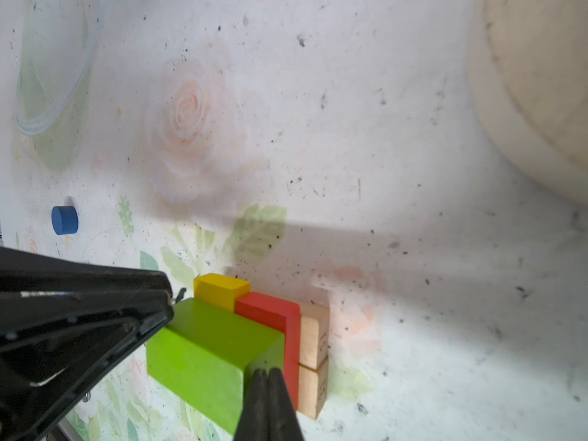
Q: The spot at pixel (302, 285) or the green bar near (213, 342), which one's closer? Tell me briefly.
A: It looks like the green bar near (213, 342) is nearer.
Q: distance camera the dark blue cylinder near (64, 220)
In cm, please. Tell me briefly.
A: I'd say 25.6 cm.
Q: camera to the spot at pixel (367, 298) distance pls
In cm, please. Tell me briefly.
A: The depth is 12.4 cm.
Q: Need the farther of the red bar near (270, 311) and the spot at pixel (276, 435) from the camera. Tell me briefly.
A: Probably the red bar near (270, 311).
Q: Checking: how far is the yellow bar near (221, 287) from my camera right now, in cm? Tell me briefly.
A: Around 12.8 cm.
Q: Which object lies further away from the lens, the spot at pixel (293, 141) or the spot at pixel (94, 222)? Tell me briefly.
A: the spot at pixel (94, 222)
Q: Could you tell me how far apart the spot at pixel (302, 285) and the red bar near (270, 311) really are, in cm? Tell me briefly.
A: My estimate is 3.0 cm.
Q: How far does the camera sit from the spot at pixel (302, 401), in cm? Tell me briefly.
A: I'd say 12.6 cm.
